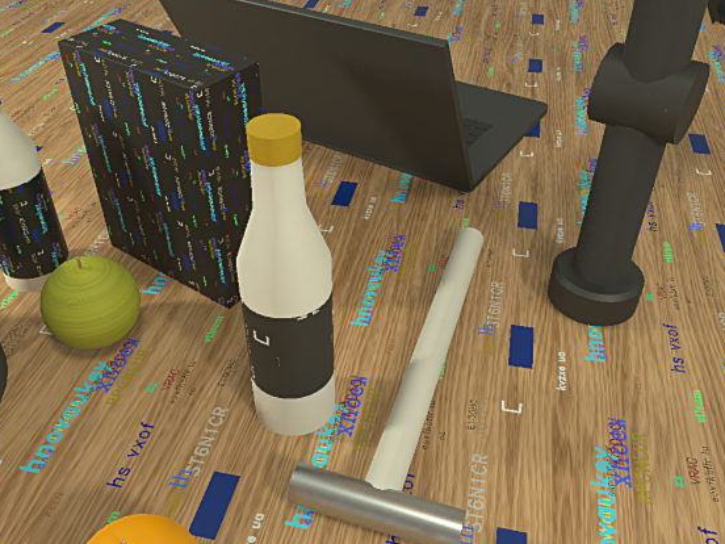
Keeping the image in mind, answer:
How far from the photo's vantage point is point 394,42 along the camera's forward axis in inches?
23.63

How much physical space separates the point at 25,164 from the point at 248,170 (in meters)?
0.182

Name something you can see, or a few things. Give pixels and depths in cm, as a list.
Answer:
- hammer (402, 432): 48.3 cm
- bottle (9, 191): 56.7 cm
- laptop (359, 84): 68.4 cm
- box (168, 147): 54.1 cm

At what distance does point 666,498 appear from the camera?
475 millimetres

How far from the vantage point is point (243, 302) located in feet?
1.477

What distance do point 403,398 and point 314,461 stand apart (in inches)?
3.00

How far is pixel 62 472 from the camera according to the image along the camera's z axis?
0.485m

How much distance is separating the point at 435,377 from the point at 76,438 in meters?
0.264

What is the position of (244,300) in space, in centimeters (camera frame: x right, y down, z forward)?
(-7.4, 1.8, 44.6)

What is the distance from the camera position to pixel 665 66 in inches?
18.45

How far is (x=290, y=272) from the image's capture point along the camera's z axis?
1.382ft

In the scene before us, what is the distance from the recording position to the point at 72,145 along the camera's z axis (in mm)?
838

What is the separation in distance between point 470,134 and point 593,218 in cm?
30.3

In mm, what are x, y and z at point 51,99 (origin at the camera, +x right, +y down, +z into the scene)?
(-414, -230, 934)

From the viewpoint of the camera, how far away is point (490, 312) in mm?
615
